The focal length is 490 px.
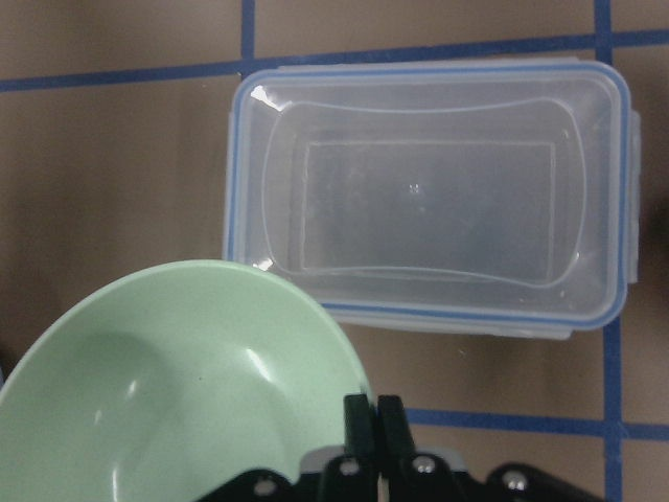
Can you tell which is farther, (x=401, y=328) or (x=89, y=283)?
(x=89, y=283)

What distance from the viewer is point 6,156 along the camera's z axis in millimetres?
387

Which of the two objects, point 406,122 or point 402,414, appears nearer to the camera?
point 402,414

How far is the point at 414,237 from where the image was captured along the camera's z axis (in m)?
0.325

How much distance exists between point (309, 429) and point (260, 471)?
0.086 m

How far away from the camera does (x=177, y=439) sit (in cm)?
20.5

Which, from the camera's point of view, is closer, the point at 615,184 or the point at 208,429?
the point at 208,429

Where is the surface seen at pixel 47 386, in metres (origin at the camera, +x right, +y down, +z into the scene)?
(-0.110, 0.052, 0.185)

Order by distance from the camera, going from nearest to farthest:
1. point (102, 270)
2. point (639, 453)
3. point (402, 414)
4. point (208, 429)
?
point (402, 414)
point (208, 429)
point (639, 453)
point (102, 270)

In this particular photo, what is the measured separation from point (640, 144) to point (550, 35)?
0.090 m

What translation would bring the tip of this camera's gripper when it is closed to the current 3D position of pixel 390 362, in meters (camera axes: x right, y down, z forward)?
(0.024, 0.017, 0.164)

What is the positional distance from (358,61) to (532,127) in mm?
125

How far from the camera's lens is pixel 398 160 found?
0.328 m

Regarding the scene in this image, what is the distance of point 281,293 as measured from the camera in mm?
182

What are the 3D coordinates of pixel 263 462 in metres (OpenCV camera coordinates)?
(-0.030, 0.087, 0.199)

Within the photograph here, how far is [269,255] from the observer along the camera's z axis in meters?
0.342

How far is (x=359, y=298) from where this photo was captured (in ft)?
1.081

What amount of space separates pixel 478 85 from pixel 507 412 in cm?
21.2

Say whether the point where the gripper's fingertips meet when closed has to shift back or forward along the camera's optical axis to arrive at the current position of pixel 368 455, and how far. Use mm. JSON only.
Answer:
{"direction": "back", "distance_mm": 38}

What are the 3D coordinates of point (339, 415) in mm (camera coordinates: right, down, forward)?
(1, 62, 182)

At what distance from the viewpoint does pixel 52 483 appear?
18.6cm

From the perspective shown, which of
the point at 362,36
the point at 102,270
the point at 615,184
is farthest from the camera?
the point at 102,270

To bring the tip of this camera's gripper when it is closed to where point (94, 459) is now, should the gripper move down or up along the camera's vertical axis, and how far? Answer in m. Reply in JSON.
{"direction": "down", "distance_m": 0.027}

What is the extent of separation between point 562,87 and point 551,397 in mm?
195

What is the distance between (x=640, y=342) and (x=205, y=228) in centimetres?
29.5

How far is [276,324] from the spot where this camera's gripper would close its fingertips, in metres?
0.055

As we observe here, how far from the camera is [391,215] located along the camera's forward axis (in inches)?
12.91
